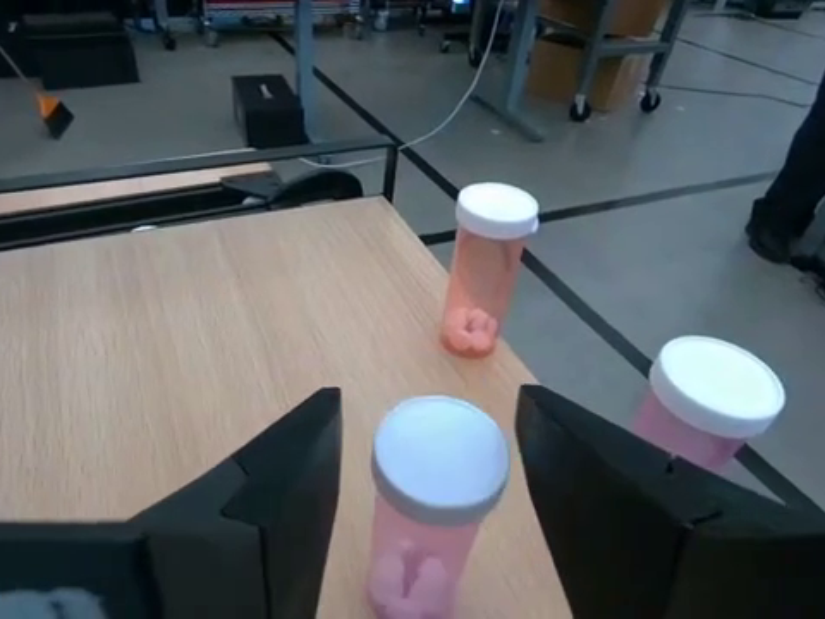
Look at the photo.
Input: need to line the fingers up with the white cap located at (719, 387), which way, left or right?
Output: right
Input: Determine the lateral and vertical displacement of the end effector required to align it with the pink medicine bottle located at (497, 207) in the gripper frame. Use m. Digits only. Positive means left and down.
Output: [-0.029, -0.024]
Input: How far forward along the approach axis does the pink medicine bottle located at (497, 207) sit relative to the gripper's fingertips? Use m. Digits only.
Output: 0.086
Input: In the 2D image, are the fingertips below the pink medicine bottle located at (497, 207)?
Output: yes
